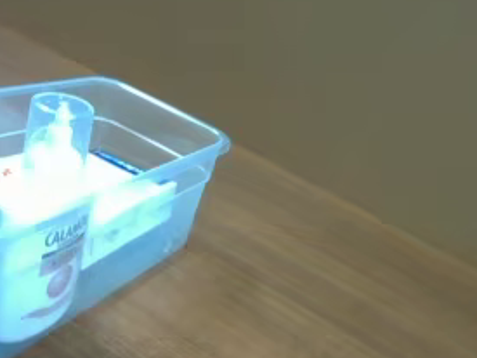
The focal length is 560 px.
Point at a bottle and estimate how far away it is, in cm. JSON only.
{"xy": [42, 261], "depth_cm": 29.0}
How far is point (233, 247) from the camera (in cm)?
49.2
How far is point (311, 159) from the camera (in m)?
0.664
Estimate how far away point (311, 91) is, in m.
0.637
